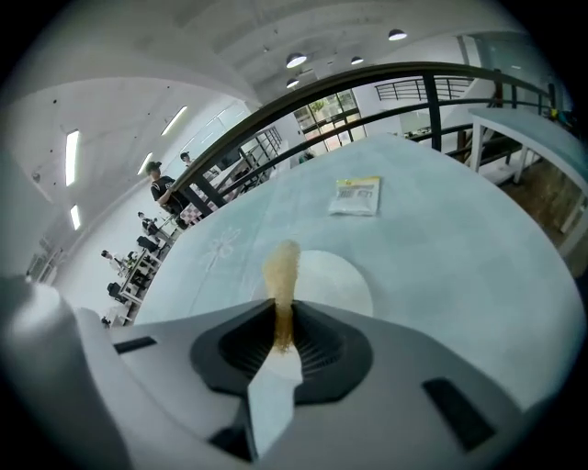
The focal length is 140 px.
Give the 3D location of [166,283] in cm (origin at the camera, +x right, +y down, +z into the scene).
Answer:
(-45.8, 18.8, 41.0)

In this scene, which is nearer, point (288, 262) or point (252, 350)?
point (252, 350)

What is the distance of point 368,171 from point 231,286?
37.3cm

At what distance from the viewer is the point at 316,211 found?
0.263 metres

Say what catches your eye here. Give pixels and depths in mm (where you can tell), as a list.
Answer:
- plate (334, 281): 154 mm
- dark railing (303, 102)
- sponge (281, 266): 106 mm
- packet (356, 194): 230 mm

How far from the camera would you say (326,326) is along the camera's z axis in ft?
0.211

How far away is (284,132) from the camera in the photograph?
480.2cm

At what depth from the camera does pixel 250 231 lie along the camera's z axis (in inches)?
13.29

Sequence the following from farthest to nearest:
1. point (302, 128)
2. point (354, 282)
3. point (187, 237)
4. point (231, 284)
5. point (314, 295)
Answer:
point (302, 128) → point (187, 237) → point (231, 284) → point (314, 295) → point (354, 282)

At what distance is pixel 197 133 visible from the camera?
3.333 meters

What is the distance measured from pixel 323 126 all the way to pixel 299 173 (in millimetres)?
5820

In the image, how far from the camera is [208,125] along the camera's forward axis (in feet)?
10.626

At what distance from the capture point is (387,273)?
5.19 inches

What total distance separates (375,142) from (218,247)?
22.39 inches

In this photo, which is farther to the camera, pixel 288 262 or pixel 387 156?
pixel 387 156

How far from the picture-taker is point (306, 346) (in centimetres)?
8.1

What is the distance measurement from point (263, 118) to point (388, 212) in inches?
24.01

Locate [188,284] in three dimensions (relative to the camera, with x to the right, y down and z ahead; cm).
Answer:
(-27.3, 13.9, 32.4)
